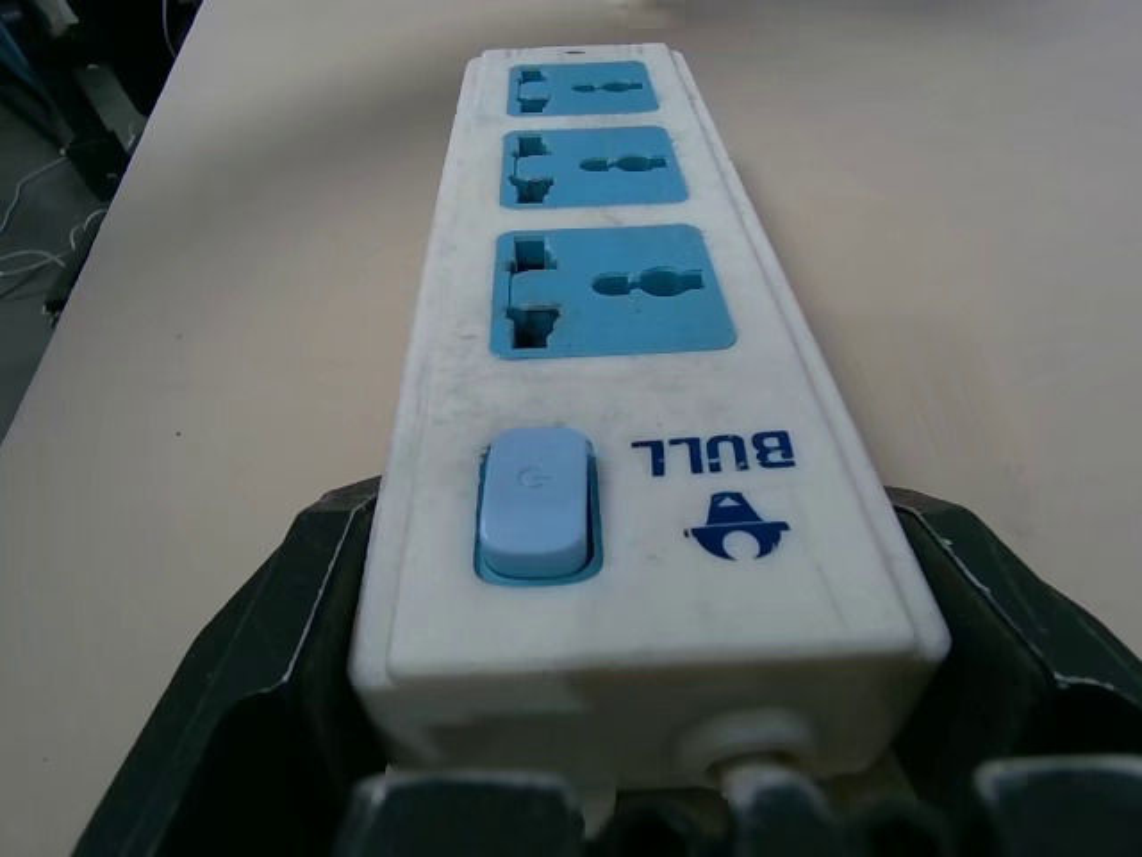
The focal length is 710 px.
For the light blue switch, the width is 1.0 cm.
